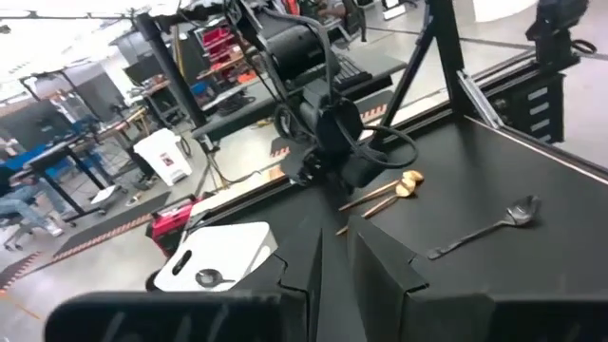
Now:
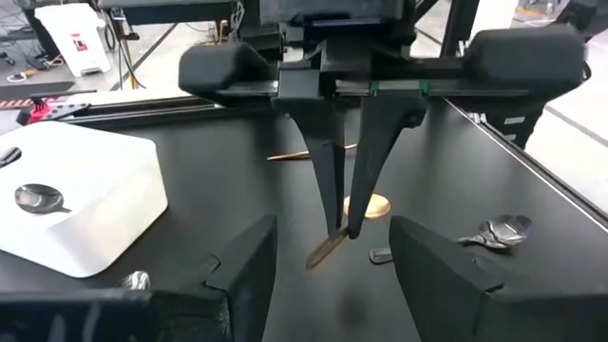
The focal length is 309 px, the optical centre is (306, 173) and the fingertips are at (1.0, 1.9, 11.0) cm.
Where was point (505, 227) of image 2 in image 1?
[517, 209]
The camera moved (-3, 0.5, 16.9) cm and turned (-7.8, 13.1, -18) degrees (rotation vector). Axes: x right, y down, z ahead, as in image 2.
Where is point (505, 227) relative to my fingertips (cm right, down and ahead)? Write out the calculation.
In image 1: (517, 209)
Lens distortion: small
With the camera's turn undone = (517, 209) rotated by (7.8, -13.1, 18) degrees = (412, 211)
Shift in x = 412 - 505 = -93 px
Pixels from centre = 412 - 306 = 106 px
Depth = (focal length * move right - pixels from centre * move ahead) / shift = (309 * (-3) - 106 * 16.9) / (-93) = (-927 - 1791.4) / (-93) = -2718.4 / (-93) = 29.2 cm
Right of the camera ≈ 19.1 cm
Down from the camera ≈ 5.1 cm
From the fingertips = (right, down, depth) - fingertips = (19.1, 5.1, 29.2) - (1.0, 1.9, 11.0) = (18.1, 3.2, 18.2) cm
If I closed now, would that point be between the fingertips? no
